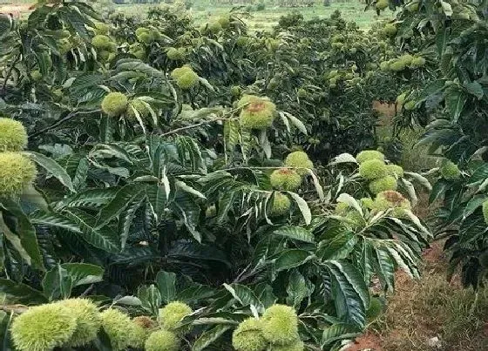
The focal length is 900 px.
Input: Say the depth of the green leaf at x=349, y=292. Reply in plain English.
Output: Estimated at 185 cm.
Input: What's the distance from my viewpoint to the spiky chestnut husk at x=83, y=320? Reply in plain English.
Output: About 142 cm from the camera.
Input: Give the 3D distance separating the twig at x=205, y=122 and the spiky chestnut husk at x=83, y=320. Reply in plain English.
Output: Close to 91 cm.
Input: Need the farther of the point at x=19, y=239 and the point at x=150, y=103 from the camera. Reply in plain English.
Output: It's the point at x=150, y=103.
